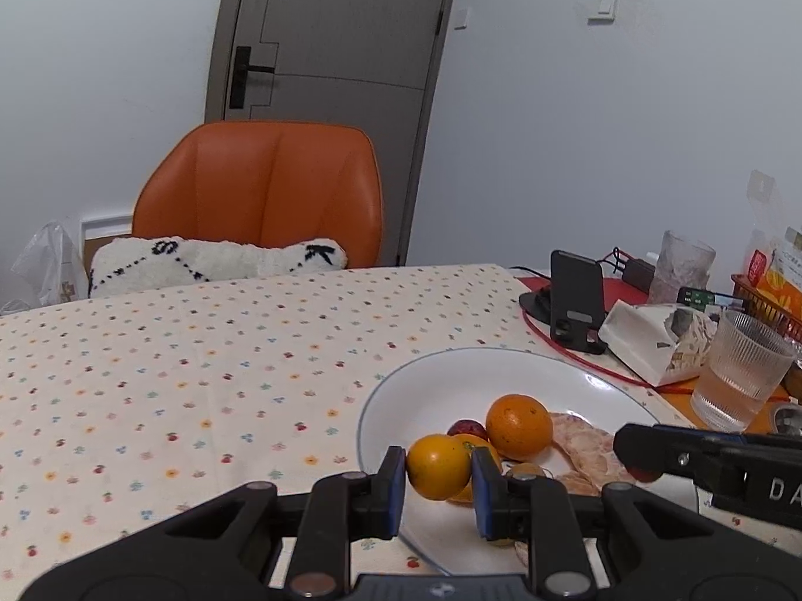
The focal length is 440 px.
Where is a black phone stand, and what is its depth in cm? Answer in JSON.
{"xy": [577, 303], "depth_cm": 44.8}
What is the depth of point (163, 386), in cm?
27.4
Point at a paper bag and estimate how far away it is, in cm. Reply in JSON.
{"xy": [656, 338], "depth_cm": 37.7}
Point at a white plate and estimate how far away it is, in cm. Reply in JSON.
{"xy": [445, 367], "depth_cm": 30.0}
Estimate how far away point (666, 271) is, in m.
0.505
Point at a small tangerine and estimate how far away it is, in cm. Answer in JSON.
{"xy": [440, 468], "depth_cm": 14.5}
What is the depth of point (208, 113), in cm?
119.7
